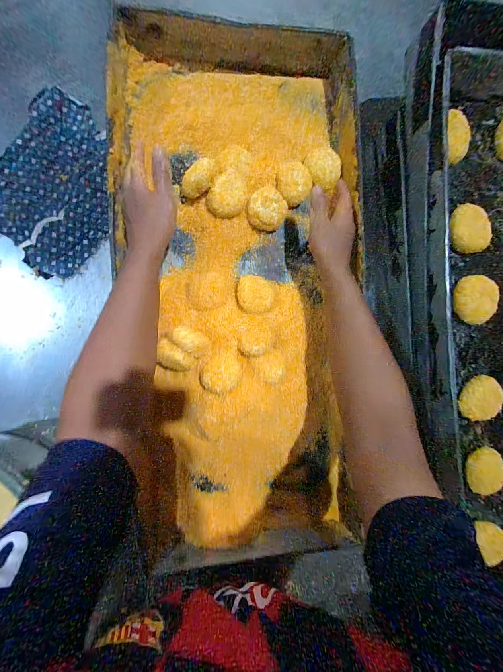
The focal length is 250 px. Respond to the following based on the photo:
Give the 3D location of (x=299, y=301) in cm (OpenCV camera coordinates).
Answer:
(8.6, -6.2, 45.0)

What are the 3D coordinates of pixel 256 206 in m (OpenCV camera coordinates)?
(0.009, -0.212, 0.411)

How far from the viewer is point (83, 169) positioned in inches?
15.74

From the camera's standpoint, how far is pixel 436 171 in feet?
1.169

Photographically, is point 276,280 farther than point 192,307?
Yes

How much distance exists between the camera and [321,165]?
0.434 m

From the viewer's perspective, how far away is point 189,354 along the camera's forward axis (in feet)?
1.156

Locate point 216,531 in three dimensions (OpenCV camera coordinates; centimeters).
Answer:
(-6.0, 33.4, 41.6)

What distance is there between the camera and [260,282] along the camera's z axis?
428mm

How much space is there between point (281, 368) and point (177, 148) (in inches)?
16.07

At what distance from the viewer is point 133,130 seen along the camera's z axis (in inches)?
16.04

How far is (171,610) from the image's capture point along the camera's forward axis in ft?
1.153

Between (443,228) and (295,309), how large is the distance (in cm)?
23.0

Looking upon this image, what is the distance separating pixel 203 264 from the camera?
0.433m

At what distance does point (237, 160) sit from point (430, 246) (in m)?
0.330

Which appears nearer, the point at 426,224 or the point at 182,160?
the point at 426,224

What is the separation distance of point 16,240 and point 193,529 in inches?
21.84

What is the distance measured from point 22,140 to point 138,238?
0.288 m

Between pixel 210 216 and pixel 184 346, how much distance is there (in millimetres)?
224

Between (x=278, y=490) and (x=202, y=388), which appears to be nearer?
(x=202, y=388)

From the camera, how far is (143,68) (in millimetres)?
408
